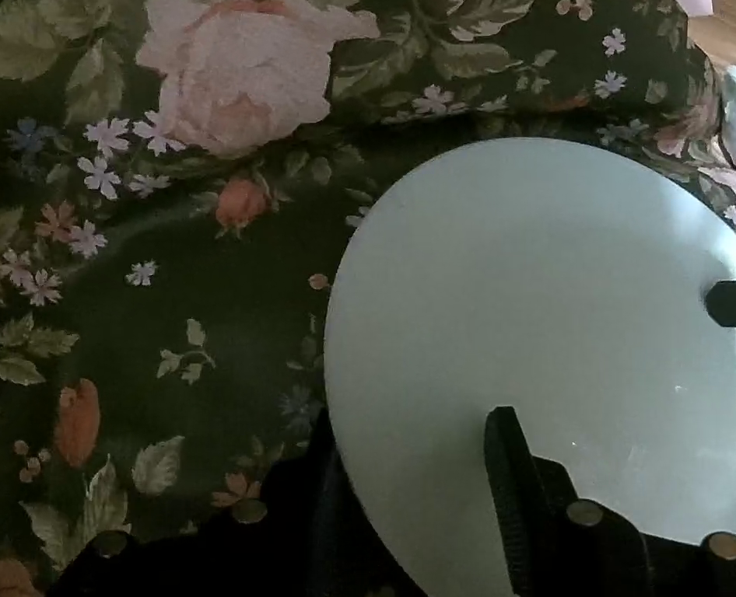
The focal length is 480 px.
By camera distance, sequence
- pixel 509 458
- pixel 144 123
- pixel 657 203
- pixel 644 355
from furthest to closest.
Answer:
pixel 657 203
pixel 644 355
pixel 144 123
pixel 509 458

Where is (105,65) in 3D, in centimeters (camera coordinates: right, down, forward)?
(-7.0, -6.0, 10.0)

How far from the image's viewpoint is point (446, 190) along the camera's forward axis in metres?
0.149

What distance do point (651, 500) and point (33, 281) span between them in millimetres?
207

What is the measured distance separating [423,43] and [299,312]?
0.274 ft

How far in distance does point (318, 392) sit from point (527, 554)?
0.072m

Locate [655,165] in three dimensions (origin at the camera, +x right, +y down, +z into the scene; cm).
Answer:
(14.0, -6.7, 19.8)

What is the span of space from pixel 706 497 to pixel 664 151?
17.9 cm

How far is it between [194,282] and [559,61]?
13.5 centimetres

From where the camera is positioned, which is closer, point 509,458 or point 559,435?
point 509,458

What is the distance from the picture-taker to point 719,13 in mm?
209

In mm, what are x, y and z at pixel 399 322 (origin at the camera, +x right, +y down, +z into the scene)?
(8, 6, 127)

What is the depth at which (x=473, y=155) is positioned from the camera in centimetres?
15.5

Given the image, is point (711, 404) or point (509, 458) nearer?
point (509, 458)

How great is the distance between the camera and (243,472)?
11.2cm

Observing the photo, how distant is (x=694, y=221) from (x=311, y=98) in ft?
0.524

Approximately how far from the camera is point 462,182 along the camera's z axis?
0.152 meters

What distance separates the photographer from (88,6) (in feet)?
0.278

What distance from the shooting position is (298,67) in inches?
4.52

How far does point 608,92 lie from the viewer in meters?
0.152

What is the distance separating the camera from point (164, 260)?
141 mm

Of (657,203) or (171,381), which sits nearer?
(171,381)

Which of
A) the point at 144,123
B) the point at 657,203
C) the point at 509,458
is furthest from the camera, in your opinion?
the point at 657,203
